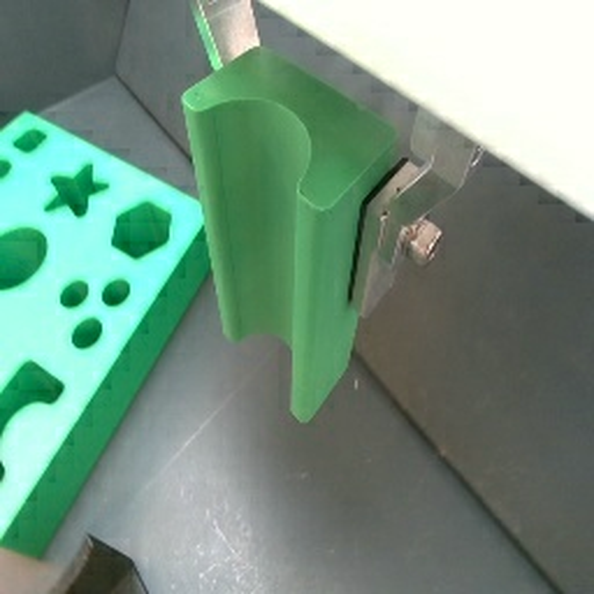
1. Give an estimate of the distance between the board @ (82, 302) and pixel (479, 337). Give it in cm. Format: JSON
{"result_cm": 31.6}
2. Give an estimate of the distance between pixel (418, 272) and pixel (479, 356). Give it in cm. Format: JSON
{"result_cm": 6.4}
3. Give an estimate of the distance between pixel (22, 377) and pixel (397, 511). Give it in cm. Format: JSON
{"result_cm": 28.3}
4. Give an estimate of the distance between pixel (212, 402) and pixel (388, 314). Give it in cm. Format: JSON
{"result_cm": 15.7}
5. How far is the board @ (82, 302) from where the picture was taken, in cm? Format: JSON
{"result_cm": 29.9}
